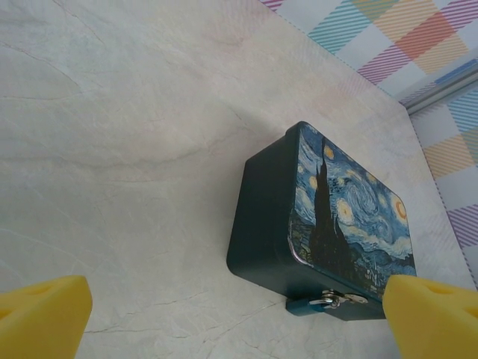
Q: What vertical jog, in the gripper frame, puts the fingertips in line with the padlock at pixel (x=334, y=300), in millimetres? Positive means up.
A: -121
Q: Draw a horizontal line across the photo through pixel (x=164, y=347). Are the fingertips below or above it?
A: above
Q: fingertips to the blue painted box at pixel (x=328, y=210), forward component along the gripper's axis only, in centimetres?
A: 12.7
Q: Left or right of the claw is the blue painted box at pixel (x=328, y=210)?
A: right
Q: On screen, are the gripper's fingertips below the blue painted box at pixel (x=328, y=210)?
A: yes
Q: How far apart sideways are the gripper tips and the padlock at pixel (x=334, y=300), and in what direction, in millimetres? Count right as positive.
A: 81
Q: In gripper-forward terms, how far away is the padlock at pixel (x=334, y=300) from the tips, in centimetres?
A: 10.4
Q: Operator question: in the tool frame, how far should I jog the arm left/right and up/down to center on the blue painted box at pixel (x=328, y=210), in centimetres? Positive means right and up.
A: 7.3, -4.9
